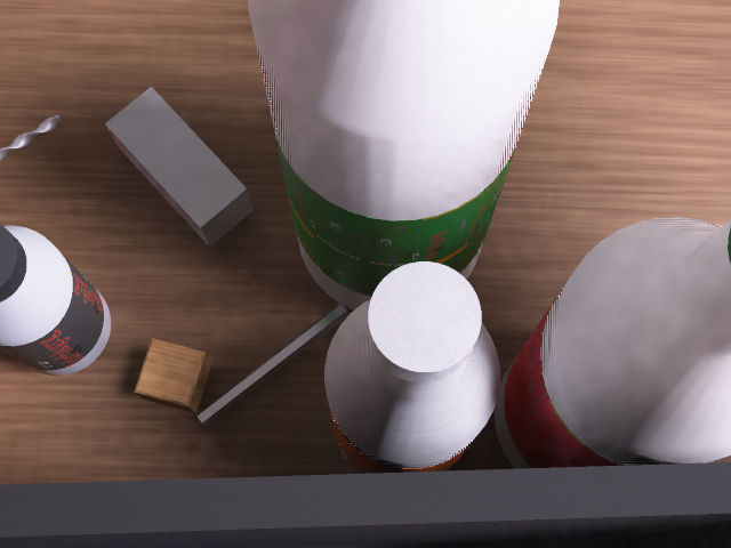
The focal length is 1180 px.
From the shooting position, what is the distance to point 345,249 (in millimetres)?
447

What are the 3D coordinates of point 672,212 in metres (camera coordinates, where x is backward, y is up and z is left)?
(-0.558, 0.029, -0.147)

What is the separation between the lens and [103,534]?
0.314 meters

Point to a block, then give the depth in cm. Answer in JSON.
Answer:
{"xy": [181, 166], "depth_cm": 53.1}

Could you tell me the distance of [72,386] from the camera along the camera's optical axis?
21.21 inches

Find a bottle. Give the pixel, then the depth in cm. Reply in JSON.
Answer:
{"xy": [411, 373], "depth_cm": 31.1}

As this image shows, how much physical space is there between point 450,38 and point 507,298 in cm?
26.4

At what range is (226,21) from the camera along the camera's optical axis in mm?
583

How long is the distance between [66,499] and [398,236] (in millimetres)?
155

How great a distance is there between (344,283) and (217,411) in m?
0.085

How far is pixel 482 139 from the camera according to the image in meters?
0.340

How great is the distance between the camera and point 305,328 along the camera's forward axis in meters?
0.545

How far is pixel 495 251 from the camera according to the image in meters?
0.554

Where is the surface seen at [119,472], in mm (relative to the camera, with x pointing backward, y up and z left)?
(-529, -88, 110)

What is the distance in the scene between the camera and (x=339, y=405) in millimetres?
390

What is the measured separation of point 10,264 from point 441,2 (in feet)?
0.692
